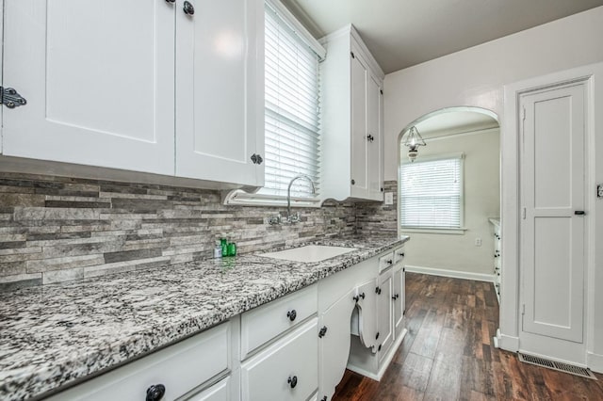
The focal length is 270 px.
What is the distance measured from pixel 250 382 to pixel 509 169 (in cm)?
243

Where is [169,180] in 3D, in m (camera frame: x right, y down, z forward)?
(-0.52, -0.08, 1.04)

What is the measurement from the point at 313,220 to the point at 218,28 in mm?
1466

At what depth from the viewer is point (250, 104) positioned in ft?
4.01

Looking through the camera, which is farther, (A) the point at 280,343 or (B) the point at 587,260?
(B) the point at 587,260

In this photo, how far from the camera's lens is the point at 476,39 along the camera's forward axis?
7.46 ft

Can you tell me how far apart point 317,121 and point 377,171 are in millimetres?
790

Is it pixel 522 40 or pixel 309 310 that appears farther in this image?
pixel 522 40

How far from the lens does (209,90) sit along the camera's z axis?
1035 mm

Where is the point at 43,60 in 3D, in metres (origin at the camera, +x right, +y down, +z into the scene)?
(-0.61, -0.33, 0.63)

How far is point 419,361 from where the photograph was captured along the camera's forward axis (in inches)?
78.9

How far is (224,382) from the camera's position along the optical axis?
0.72 metres

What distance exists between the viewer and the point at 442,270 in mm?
4535

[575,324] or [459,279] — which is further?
[459,279]

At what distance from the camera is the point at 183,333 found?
58 cm

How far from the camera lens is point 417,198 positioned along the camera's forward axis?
15.9 ft

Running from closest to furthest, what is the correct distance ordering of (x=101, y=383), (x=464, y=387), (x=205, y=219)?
(x=101, y=383)
(x=205, y=219)
(x=464, y=387)

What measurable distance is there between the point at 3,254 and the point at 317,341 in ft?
3.62

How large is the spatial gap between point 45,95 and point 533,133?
286cm

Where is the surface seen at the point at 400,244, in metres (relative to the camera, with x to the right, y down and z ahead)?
(0.87, 0.38, 2.34)

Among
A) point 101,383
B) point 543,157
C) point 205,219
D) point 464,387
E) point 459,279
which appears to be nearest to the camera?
point 101,383

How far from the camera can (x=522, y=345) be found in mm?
2113

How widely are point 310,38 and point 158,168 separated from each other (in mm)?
1706
